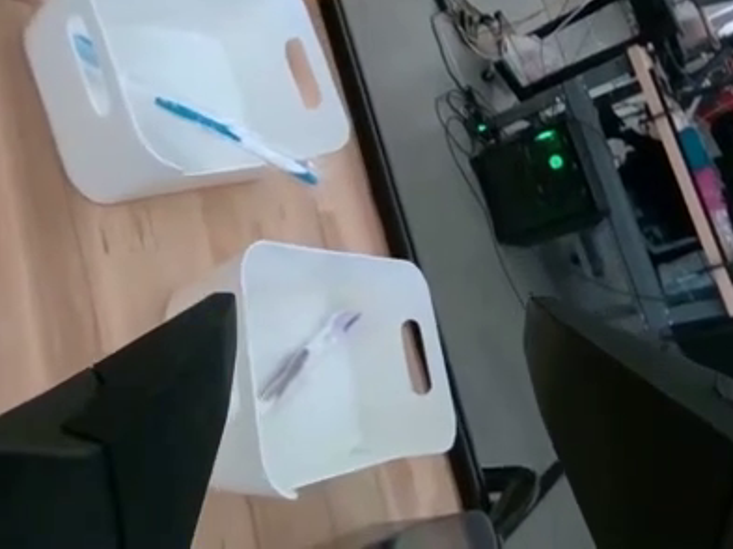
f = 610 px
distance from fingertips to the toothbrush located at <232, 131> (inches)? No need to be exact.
12
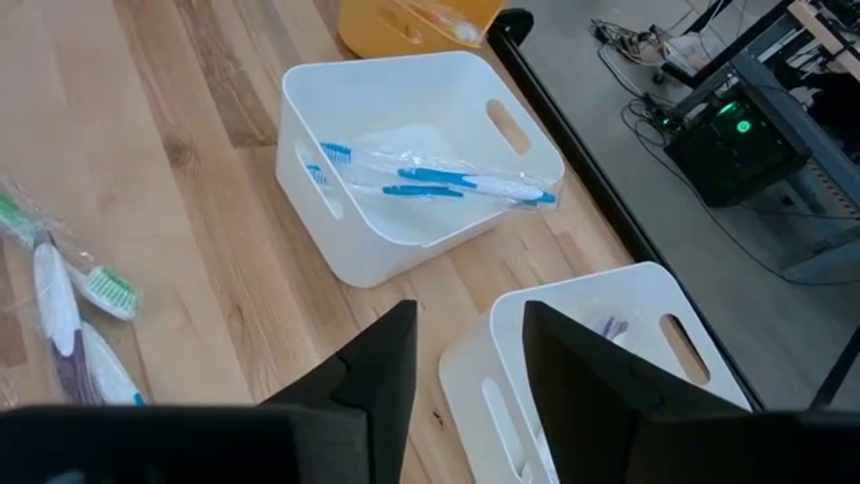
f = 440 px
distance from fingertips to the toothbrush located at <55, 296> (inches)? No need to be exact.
9
